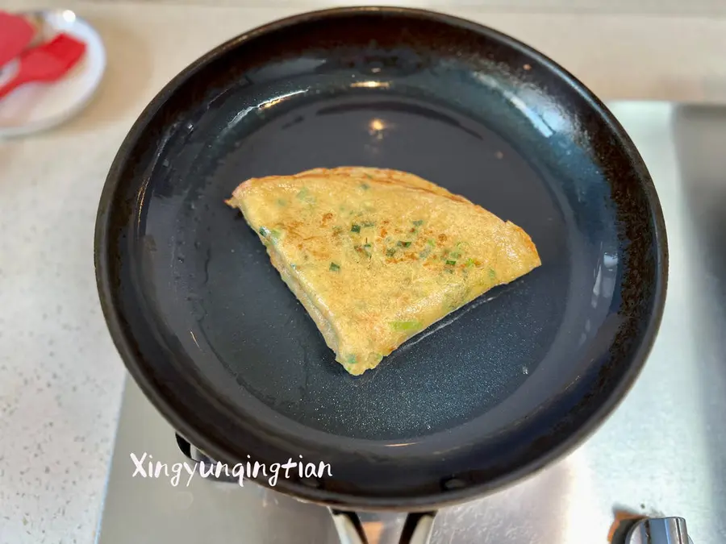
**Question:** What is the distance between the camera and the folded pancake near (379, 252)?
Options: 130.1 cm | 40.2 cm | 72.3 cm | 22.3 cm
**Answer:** 40.2 cm

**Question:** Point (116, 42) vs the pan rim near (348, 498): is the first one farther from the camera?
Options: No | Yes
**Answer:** Yes

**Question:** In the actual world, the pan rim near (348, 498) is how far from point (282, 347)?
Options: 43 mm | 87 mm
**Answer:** 87 mm

